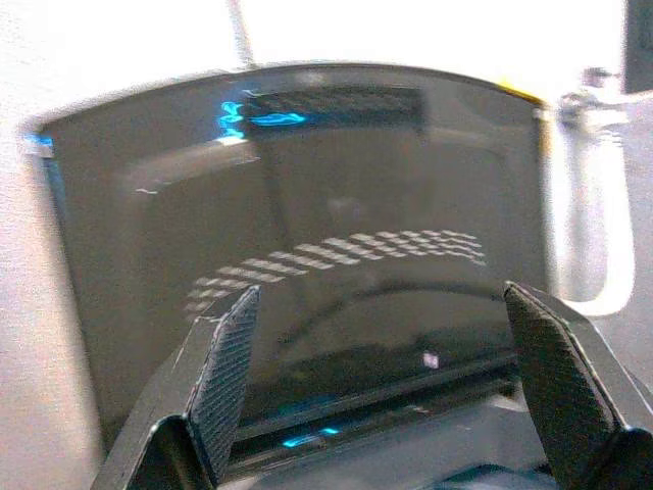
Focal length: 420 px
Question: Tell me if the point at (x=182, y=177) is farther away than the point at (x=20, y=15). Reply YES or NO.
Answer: NO.

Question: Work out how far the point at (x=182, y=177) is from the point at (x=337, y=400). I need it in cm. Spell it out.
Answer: Twenty-two centimetres.

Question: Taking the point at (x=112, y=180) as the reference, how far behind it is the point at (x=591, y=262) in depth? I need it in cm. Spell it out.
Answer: Forty centimetres.

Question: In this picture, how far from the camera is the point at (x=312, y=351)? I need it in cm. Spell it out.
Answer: Thirty-four centimetres.

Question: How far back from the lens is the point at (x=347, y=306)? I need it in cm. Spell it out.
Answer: Thirty-five centimetres.

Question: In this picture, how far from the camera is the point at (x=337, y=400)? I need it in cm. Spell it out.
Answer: Thirty-five centimetres.

